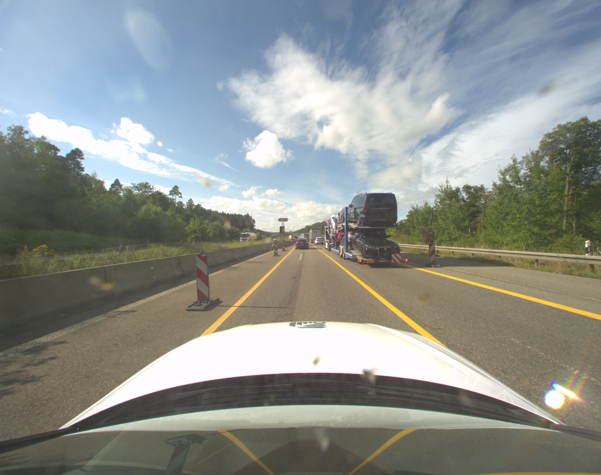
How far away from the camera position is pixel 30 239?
22.7 m

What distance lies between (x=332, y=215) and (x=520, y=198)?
1799cm

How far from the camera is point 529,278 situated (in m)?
7.89

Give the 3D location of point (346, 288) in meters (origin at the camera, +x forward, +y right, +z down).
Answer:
(6.80, 1.28, 1.56)

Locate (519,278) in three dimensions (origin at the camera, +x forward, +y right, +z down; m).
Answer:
(7.88, 7.53, 1.46)

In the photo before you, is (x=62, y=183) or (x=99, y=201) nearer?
(x=62, y=183)

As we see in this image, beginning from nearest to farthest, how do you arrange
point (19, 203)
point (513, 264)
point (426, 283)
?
point (426, 283)
point (513, 264)
point (19, 203)

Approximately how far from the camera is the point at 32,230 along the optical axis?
1127 inches

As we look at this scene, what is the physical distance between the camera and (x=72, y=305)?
198 inches

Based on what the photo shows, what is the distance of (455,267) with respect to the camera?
10.7 meters

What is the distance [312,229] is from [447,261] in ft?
172

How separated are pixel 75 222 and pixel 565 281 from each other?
57.6 meters

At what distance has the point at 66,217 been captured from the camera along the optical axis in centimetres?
3768

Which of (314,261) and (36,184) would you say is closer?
(314,261)

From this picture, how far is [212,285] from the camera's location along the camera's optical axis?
5.25 metres

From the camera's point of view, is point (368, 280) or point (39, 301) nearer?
point (39, 301)

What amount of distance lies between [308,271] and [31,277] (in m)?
8.19

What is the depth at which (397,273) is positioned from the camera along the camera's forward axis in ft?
31.0

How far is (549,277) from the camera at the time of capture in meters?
7.90

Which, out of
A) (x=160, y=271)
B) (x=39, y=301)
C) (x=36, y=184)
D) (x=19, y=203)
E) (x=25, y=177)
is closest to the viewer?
(x=39, y=301)

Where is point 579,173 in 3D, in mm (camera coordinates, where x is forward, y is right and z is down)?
(46096, 56301, -12624)

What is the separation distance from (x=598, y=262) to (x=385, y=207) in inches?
298

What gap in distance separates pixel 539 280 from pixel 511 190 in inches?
803
